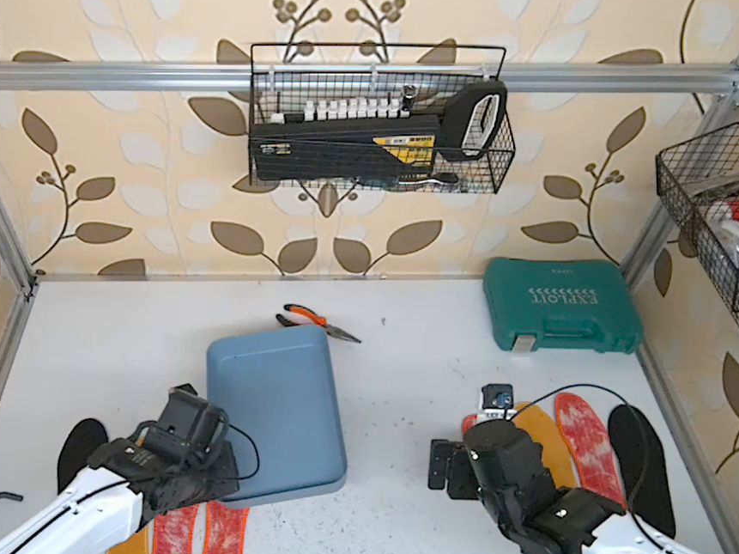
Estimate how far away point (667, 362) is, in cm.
116.8
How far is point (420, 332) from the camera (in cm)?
114.3
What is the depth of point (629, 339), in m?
1.081
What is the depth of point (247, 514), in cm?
92.5
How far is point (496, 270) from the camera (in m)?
1.198
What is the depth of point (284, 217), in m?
1.151
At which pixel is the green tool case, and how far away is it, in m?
(534, 304), 1.129 m
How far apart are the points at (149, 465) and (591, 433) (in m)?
0.731
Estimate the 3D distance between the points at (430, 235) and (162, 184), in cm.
50.1
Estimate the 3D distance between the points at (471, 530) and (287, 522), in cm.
26.5
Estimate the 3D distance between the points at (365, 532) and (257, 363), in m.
0.296
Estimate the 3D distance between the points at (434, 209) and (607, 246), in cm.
35.7
